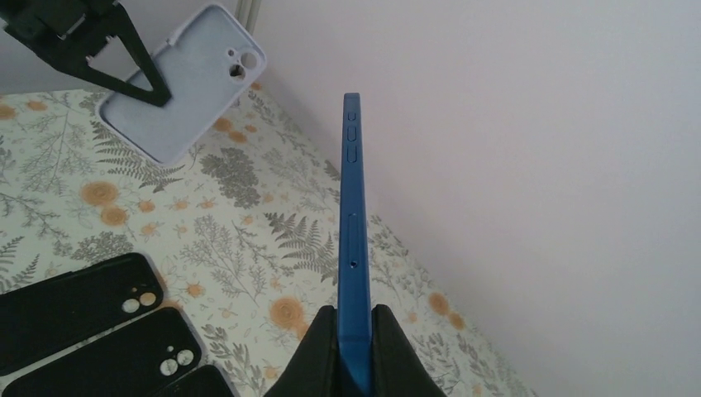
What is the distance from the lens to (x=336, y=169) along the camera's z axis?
2.297 feet

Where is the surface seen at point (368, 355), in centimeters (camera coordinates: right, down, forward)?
(0.3, 3.2, 7.5)

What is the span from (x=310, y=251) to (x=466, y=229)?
247 millimetres

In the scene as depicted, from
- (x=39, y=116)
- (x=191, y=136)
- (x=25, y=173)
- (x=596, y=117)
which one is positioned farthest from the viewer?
(x=39, y=116)

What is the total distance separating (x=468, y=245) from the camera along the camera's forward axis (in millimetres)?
565

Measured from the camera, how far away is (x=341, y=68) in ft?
2.027

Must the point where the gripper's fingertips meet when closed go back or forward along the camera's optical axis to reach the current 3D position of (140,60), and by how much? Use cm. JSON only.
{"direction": "forward", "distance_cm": 19.4}

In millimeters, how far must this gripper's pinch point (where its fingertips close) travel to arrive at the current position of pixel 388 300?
481

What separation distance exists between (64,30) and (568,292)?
60.1 cm

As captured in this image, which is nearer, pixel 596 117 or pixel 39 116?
pixel 596 117

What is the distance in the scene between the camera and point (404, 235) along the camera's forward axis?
0.644 metres

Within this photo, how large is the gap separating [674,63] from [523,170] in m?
0.181

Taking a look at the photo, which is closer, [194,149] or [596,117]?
[596,117]

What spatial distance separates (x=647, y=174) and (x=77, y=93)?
777 millimetres

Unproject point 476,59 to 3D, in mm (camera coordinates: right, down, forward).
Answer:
(165, -187, 467)

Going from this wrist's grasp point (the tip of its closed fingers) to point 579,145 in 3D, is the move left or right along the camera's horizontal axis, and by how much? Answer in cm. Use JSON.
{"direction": "right", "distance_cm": 27.0}

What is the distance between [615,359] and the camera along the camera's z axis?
472 millimetres

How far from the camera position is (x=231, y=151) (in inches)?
23.88

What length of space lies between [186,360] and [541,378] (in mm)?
519

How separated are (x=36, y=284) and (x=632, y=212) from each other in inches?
25.73

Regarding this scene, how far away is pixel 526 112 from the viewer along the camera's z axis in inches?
17.61

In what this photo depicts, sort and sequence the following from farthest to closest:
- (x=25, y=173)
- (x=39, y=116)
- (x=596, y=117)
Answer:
1. (x=39, y=116)
2. (x=25, y=173)
3. (x=596, y=117)

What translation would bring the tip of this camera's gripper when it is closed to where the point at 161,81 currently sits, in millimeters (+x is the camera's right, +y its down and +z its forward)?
(-167, -138, 211)

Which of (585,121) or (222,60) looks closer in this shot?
(222,60)

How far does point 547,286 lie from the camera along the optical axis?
501 millimetres

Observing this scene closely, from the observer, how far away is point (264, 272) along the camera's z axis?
0.494 metres

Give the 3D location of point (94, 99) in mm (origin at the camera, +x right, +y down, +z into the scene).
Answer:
(-401, -159, 548)
